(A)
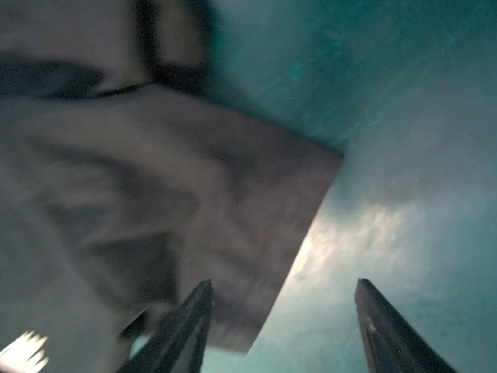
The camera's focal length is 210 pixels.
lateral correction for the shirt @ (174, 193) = Left
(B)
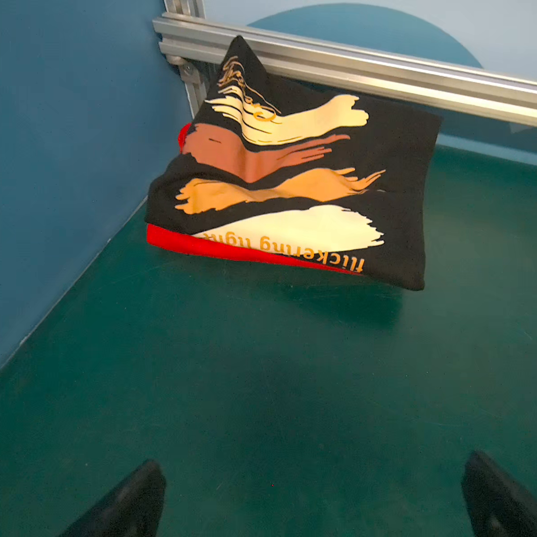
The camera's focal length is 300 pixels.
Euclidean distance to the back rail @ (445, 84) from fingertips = 35.3 centimetres
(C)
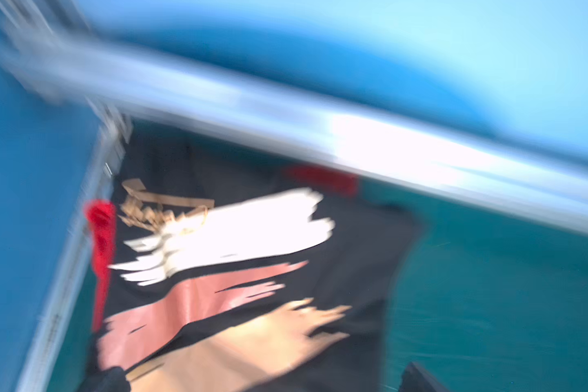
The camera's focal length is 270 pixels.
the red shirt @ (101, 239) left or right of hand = Left
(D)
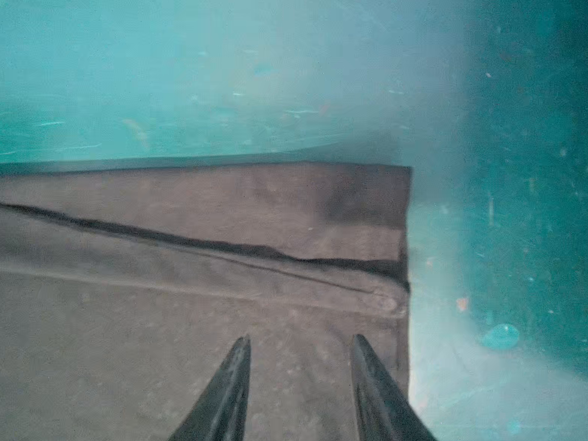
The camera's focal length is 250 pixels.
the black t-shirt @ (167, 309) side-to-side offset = Left: 8.2 centimetres
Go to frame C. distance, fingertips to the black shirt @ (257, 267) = 13.5 centimetres
